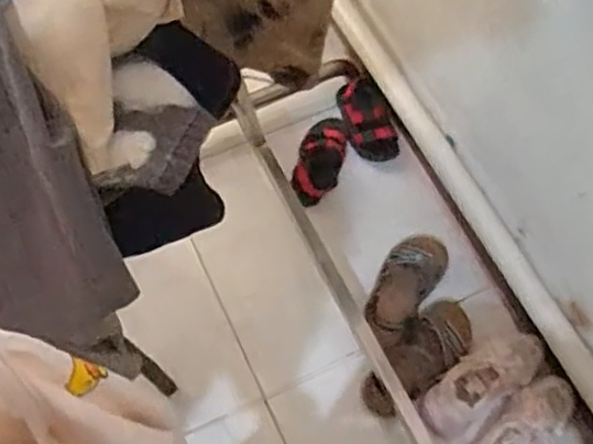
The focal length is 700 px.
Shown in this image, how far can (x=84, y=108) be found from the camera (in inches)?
22.82

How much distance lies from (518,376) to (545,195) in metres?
0.327

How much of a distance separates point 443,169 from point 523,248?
21.8 cm

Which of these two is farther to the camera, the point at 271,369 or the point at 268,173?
the point at 268,173

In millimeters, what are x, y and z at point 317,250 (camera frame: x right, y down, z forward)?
(40, 54, 1342)

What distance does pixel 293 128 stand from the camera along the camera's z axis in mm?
1425

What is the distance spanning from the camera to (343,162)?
1396mm

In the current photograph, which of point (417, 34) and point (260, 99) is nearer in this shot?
point (417, 34)

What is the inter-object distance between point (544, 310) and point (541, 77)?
1.274 ft

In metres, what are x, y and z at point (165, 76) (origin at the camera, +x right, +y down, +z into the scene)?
(-0.117, -0.131, 0.627)

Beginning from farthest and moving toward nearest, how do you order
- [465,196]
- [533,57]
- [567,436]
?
[465,196] → [567,436] → [533,57]

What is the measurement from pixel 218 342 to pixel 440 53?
0.643 metres

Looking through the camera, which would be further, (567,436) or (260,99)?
(260,99)

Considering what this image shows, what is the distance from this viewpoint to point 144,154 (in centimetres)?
58.8

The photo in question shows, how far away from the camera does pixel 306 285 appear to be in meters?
1.313

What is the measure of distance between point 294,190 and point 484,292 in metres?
0.415

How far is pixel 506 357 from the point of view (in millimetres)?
1179

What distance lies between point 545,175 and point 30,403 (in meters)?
0.870

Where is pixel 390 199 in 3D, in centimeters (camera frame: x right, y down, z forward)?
(18.2, -4.4, 136.1)

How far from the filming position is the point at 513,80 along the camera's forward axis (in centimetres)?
107.4

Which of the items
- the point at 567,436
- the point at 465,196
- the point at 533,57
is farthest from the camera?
the point at 465,196

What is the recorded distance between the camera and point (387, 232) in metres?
1.331

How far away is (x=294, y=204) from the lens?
4.528 ft
